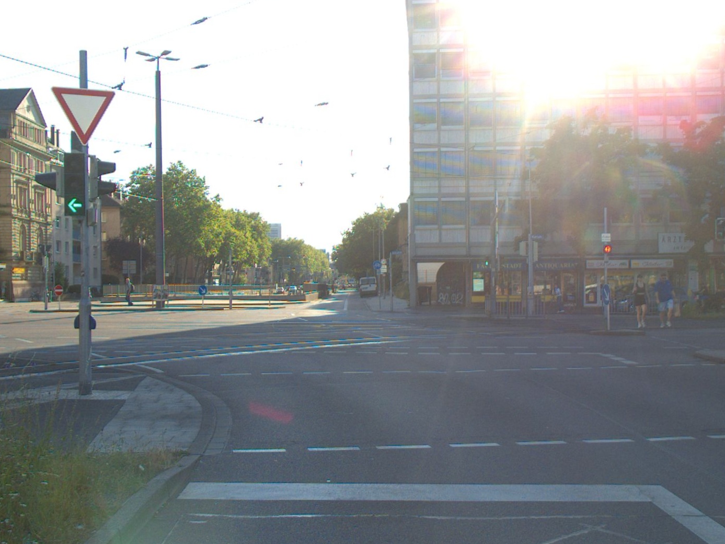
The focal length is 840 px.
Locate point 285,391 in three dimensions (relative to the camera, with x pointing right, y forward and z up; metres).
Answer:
(-1.10, 12.07, -1.62)

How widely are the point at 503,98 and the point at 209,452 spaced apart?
49.9 metres

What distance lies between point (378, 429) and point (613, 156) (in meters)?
45.0

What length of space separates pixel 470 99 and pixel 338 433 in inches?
1906

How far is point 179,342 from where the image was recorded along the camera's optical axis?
72.8 ft

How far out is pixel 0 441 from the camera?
5.21m

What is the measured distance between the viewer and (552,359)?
1702 centimetres

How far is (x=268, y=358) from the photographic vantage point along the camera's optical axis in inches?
684

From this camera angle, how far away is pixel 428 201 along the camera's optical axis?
55101 mm

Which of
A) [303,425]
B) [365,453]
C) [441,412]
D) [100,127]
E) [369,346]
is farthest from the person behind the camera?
[369,346]

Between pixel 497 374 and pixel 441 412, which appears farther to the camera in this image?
pixel 497 374

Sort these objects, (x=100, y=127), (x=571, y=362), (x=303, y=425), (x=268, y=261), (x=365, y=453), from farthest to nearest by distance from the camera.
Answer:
(x=268, y=261), (x=571, y=362), (x=100, y=127), (x=303, y=425), (x=365, y=453)

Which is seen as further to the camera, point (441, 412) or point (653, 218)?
point (653, 218)

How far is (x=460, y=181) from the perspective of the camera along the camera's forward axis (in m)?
55.0

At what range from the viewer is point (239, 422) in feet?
30.7

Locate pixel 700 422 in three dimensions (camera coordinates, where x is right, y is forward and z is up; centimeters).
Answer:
(380, 949, -161)

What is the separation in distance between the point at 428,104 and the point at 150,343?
120ft

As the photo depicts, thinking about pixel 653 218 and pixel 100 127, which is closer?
pixel 100 127

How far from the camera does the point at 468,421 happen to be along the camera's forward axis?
9.41 meters

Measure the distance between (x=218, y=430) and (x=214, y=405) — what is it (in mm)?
1806

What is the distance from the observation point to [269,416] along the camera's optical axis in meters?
9.63

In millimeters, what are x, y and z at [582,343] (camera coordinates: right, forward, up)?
(5345, 20500, -1668)

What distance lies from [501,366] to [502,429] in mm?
6825
